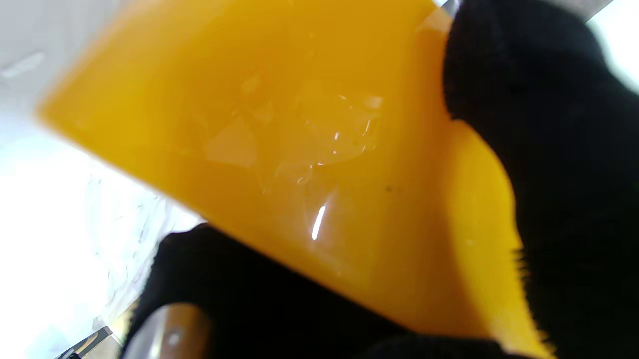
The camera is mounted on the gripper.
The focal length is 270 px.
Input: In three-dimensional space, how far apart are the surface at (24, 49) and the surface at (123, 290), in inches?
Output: 21.7 inches
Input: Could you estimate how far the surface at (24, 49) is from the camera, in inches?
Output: 4.2 inches
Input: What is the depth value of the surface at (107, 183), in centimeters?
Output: 21.5 centimeters
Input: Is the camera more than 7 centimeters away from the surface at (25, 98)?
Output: yes
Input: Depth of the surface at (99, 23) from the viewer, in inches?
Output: 4.7 inches
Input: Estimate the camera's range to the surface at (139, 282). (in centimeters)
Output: 55.0 centimeters
